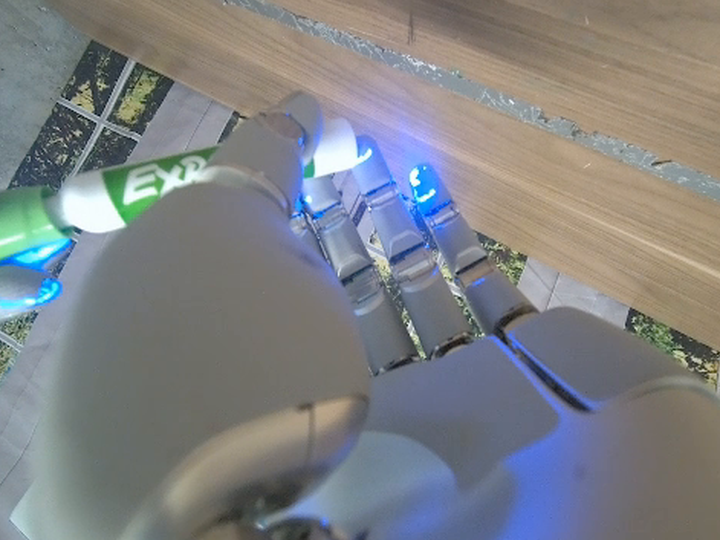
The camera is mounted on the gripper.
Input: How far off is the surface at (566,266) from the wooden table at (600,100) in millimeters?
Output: 279 millimeters
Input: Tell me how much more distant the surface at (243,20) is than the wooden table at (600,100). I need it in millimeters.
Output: 159 millimeters
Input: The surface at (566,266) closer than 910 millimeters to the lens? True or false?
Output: true
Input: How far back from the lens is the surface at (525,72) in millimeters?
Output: 222 millimeters
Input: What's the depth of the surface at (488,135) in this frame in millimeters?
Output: 299 millimeters
